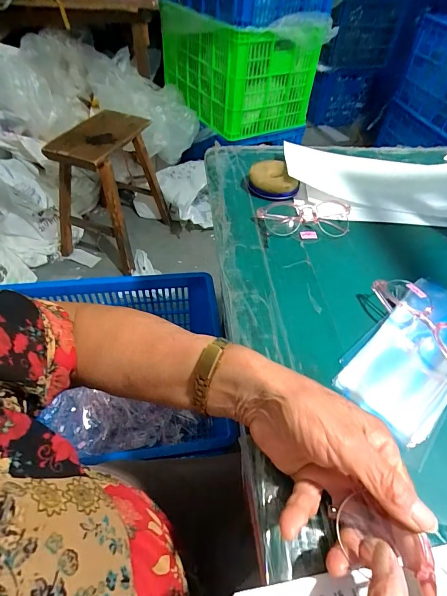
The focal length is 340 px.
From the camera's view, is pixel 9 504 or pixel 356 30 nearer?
pixel 9 504

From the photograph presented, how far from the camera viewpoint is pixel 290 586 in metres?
0.20

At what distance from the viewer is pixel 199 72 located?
1407 millimetres

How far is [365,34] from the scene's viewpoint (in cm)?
213.5

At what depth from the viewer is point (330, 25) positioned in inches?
52.15

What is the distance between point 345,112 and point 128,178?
177.3 cm

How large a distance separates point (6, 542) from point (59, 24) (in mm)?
1720

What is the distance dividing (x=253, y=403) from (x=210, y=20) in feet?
4.30

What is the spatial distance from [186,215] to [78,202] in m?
0.49

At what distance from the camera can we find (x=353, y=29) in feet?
6.78

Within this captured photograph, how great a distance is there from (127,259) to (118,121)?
0.50 meters

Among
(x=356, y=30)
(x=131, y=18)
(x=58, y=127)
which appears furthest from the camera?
(x=356, y=30)

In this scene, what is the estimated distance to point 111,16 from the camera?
139.1 cm

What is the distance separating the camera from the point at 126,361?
293 mm

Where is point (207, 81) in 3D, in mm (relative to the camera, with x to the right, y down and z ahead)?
(-64, -874, 1382)

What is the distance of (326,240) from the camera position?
0.44m

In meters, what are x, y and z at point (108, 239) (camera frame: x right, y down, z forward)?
(-0.488, -0.247, 1.447)

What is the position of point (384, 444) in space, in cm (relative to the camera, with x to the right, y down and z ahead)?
(10.2, 9.3, 21.7)

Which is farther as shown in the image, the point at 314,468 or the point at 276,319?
the point at 276,319

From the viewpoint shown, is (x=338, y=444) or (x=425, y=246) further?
(x=425, y=246)

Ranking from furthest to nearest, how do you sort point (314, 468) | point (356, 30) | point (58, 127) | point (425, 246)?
point (356, 30)
point (58, 127)
point (425, 246)
point (314, 468)

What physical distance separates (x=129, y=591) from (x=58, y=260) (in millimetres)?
1376

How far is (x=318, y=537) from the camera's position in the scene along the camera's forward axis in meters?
0.23
